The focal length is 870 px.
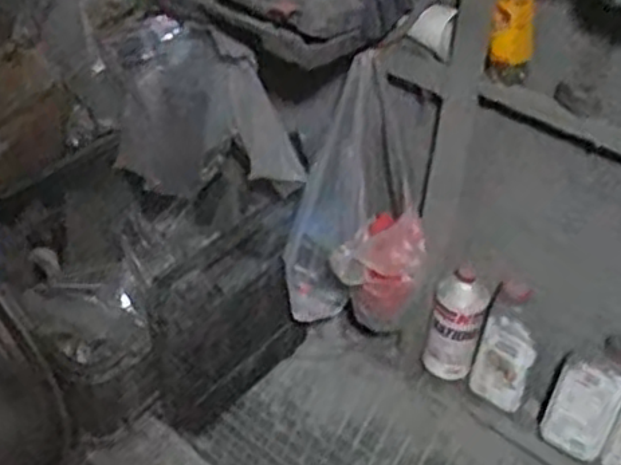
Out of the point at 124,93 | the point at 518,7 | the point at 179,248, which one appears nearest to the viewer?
the point at 518,7

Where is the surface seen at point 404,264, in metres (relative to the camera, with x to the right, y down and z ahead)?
(0.130, 0.044, 1.218)

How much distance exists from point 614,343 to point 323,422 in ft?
1.502

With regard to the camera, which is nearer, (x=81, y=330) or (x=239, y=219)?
(x=81, y=330)

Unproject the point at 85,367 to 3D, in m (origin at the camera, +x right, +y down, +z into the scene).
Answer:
(-0.336, 0.202, 1.294)

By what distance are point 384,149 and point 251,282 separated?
0.304 meters

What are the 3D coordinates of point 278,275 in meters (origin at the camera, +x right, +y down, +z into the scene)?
(-0.051, 0.067, 1.365)

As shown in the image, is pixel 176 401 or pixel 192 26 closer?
pixel 192 26

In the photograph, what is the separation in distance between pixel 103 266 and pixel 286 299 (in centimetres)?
30.3

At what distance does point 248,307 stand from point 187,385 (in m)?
0.158

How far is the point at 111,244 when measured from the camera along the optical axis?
140.8 cm

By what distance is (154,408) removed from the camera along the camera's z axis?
1.375 m

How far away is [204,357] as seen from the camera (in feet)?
4.595

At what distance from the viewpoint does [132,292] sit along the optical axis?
1.372 m

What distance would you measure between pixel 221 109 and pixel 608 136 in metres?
0.541

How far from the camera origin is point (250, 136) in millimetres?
1321

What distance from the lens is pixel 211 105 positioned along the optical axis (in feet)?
4.220

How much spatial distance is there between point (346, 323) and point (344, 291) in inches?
8.87

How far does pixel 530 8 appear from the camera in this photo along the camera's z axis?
3.448 ft

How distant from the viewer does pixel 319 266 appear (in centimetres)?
129.7

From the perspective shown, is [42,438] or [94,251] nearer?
[42,438]

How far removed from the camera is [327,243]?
1266mm

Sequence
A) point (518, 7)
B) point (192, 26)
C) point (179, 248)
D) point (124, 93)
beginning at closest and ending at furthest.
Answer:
point (518, 7) → point (192, 26) → point (124, 93) → point (179, 248)
